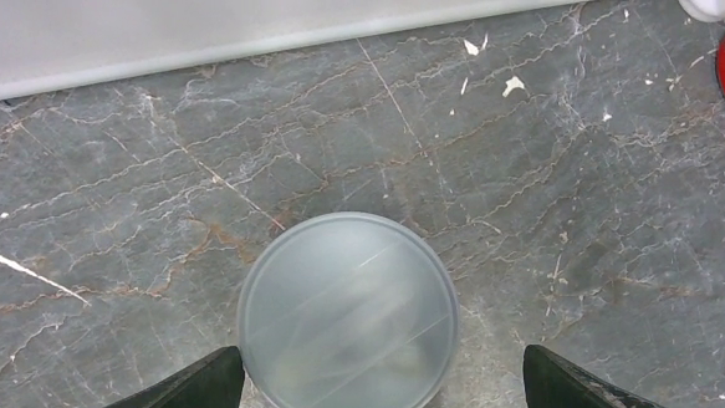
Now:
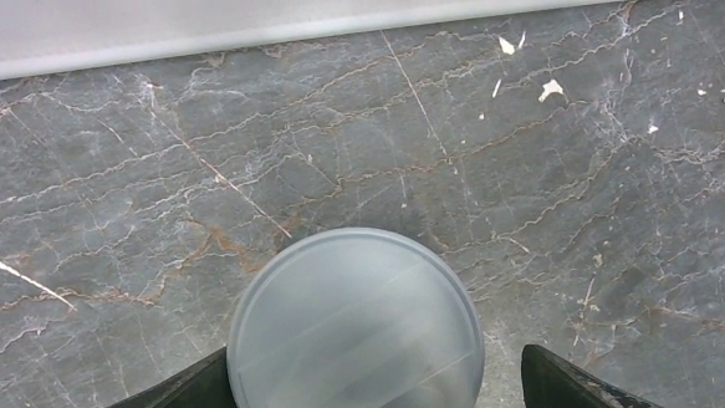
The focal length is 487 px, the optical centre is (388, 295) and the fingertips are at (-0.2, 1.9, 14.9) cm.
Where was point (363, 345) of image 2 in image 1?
[354, 313]
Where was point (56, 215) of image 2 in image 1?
[68, 219]
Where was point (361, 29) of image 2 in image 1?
[338, 38]
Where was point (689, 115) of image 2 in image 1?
[639, 103]
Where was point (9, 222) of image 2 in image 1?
[25, 227]
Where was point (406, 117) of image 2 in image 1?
[383, 116]
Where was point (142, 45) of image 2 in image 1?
[139, 61]
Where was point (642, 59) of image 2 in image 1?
[594, 54]
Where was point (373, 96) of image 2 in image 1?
[353, 98]
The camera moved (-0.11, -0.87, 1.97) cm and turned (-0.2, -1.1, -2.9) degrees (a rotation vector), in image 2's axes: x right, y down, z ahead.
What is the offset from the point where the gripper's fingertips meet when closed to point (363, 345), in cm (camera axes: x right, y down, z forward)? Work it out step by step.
Match in image 1: (354, 313)
Lens distortion: small
With the camera's turn undone = (354, 313) rotated by (0.2, 1.1, 2.9) degrees = (363, 310)
Parallax in y = 310 - 345 = -35 px
Pixels from centre = 310 - 295 = 15 px
Depth = (focal length * move down - pixels from centre * move ahead) / parallax = (487 * (-0.87) - 15 * 1.97) / (-35) = (-423.69 - 29.55) / (-35) = -453.24 / (-35) = 12.9 cm
Right of the camera = (x - centre x) * depth / focal length = (363 - 388) * 12.9 / 487 = -0.7 cm
Down from the camera = (y - centre y) * depth / focal length = (345 - 295) * 12.9 / 487 = 1.3 cm
Offset = (right, down, depth) - fingertips = (-0.7, 1.3, 12.9) - (-0.2, 1.9, 14.9) = (-0.5, -0.6, -2.0) cm
If I closed now, would that point be between the fingertips? no
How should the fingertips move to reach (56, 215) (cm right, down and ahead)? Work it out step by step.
Match in image 1: (68, 219)
Lens distortion: small
With the camera's turn undone = (68, 219) rotated by (0.2, 1.1, 2.9) degrees = (85, 203)
Parallax in x = 85 - 56 = 29 px
Pixels from centre = 85 - 388 = -303 px
Depth = (focal length * move right - pixels from centre * move ahead) / parallax = (487 * (-0.11) - (-303) * 1.97) / 29 = (-53.57 - (-596.91)) / 29 = 543.34 / 29 = 18.7 cm
Right of the camera ~ -12.9 cm
Down from the camera ~ -3.1 cm
Offset = (right, down, depth) - fingertips = (-12.9, -3.1, 18.7) - (-0.2, 1.9, 14.9) = (-12.7, -5.0, 3.8) cm
If I closed now, would that point be between the fingertips? no
